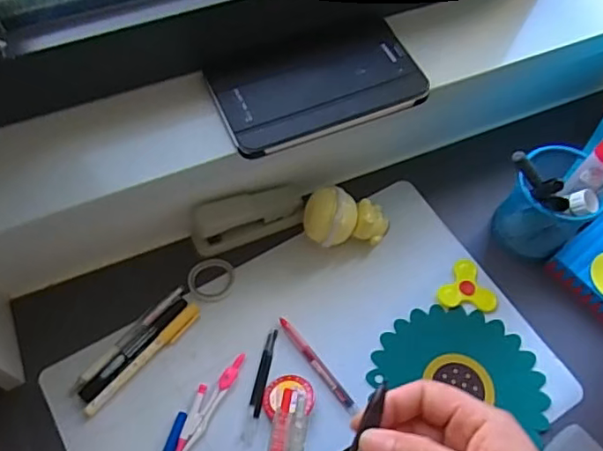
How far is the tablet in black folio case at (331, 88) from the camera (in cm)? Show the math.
Edges: (222, 119), (411, 57)
True size ≈ 19.2 cm
Apparent size = √((411 - 222)² + (119 - 57)²) = 199 px
Focal length ≈ 560 px
Depth = focal length · true size / apparent size = 560 · 19.2 / 199 = 54.0 cm
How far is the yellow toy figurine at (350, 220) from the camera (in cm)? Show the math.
Edges: (302, 221), (389, 221)
True size ≈ 9.3 cm
Apparent size = 389 - 302 = 87 px
Depth = focal length · true size / apparent size = 560 · 9.3 / 87 = 59.9 cm
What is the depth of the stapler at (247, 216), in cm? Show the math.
Edges: (190, 234), (303, 205)
True size ≈ 12.5 cm
Apparent size = √((303 - 190)² + (234 - 205)²) = 117 px
Depth = focal length · true size / apparent size = 560 · 12.5 / 117 = 59.8 cm
